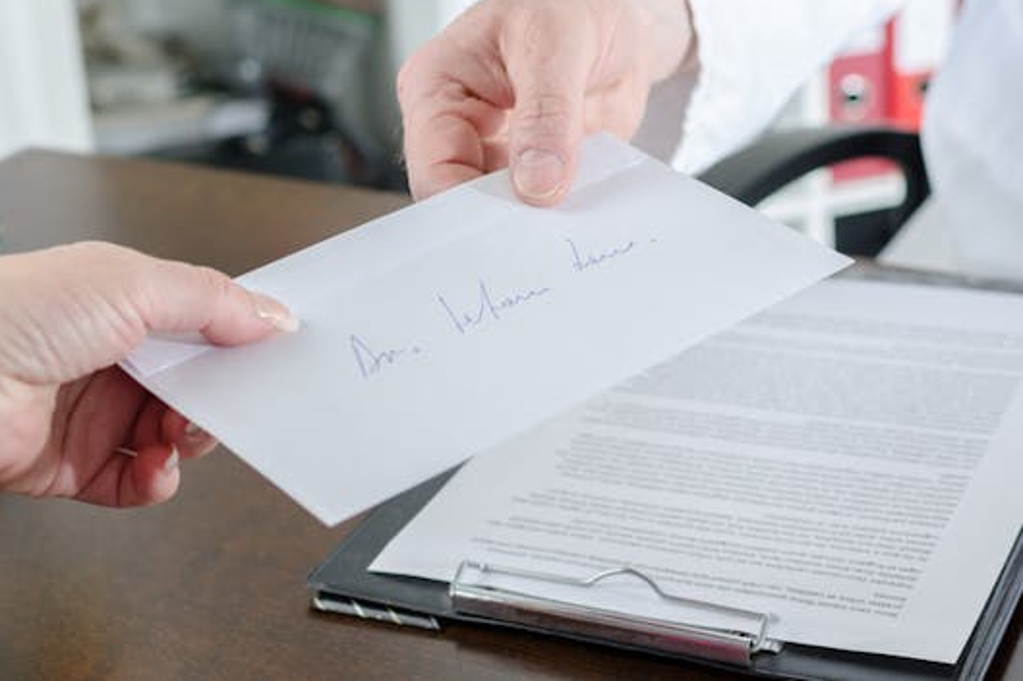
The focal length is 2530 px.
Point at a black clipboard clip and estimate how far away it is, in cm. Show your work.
Position in the image: (610, 623)
Endpoints: (451, 585), (780, 643)
Size in the image = √((780 − 451)² + (643 − 585)²) = 334 px
Physical size ≈ 12.1 cm
Distance from the camera = focal length × physical size ÷ size in the image = 2530 × 12.1 ÷ 334 = 91.7 cm
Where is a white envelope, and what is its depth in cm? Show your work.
Position in the image: (478, 322)
Endpoints: (194, 420), (774, 223)
Size in the image = √((774 − 194)² + (420 − 223)²) = 613 px
Physical size ≈ 22.8 cm
Distance from the camera = focal length × physical size ÷ size in the image = 2530 × 22.8 ÷ 613 = 94.1 cm
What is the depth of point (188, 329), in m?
0.93
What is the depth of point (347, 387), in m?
0.92
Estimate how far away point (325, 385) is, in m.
0.92
